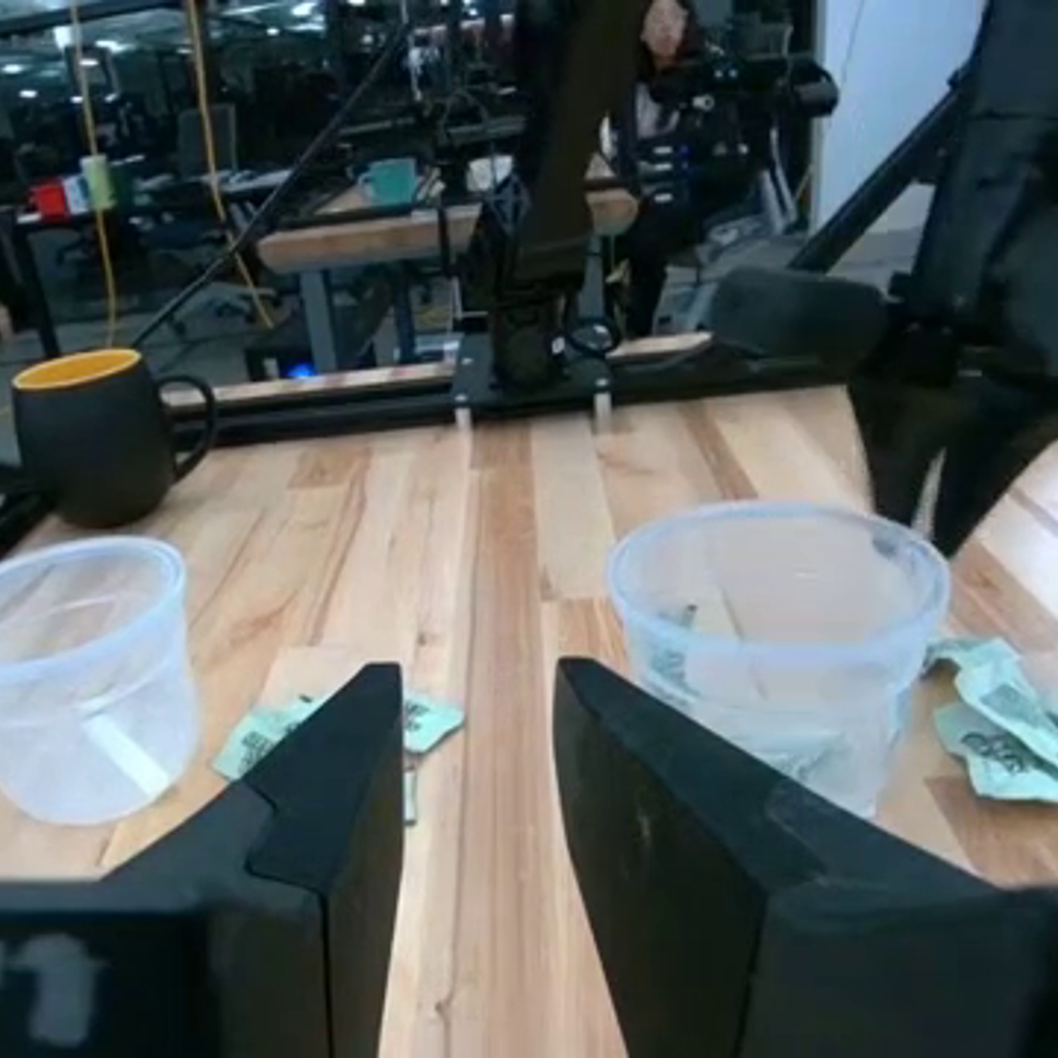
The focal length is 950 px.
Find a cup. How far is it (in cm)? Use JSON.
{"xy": [783, 598], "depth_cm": 32.2}
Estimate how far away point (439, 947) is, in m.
0.302
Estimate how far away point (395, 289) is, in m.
2.172
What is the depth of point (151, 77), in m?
4.373
